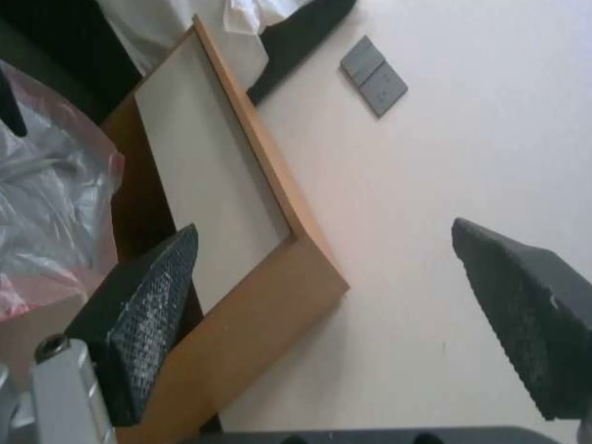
Please estimate how far pixel [338, 33] lies from pixel [327, 289]. (Unit: centimeters)
Answer: 56.8 cm
is pixel [490, 42] nearer to camera compared to pixel [327, 289]
Answer: Nope
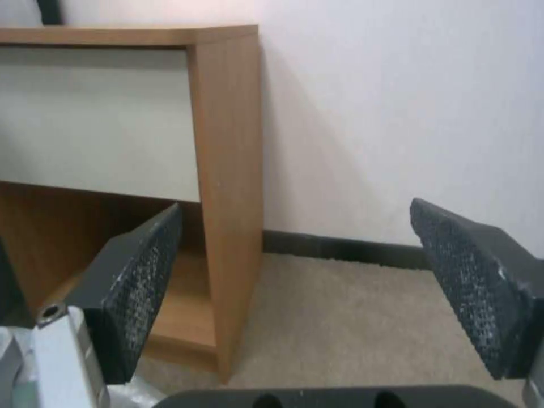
Please estimate how far pixel [294, 107] lies from pixel [285, 143]. (Unit: centimeters)
Answer: 7.0 cm
is pixel [396, 272] nearer to camera compared to pixel [511, 305]
Answer: Nope
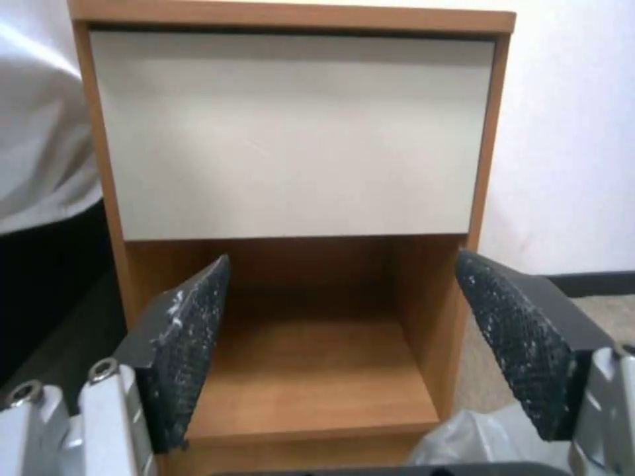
Please estimate how far pixel [137, 173] lies from pixel [569, 382]. (Unit: centimeters)
Answer: 34.6 cm
is pixel [282, 369] nearer to camera compared to pixel [303, 112]
Answer: Nope
